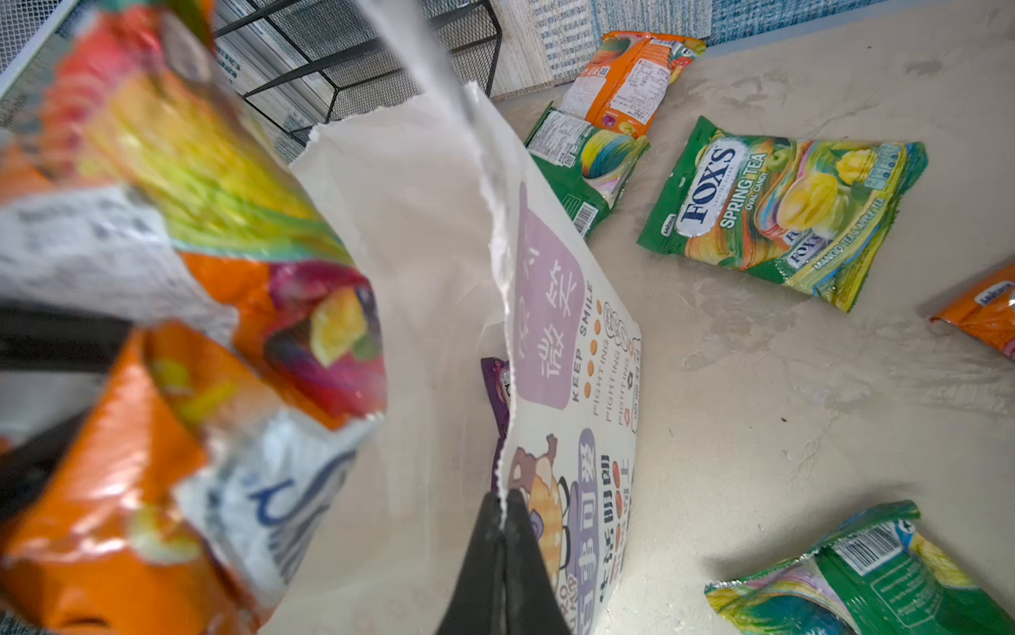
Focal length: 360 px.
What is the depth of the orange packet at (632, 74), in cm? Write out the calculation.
Real span ≈ 11.7 cm
Endpoints: (598, 127), (659, 34)
Span in pixels = √((659 − 598)² + (127 − 34)²) = 111 px
Depth = focal length × real span ÷ span in pixels = 360 × 11.7 ÷ 111 = 37.9 cm
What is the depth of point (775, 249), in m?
0.285
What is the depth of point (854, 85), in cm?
32.8
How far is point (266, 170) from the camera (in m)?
0.075
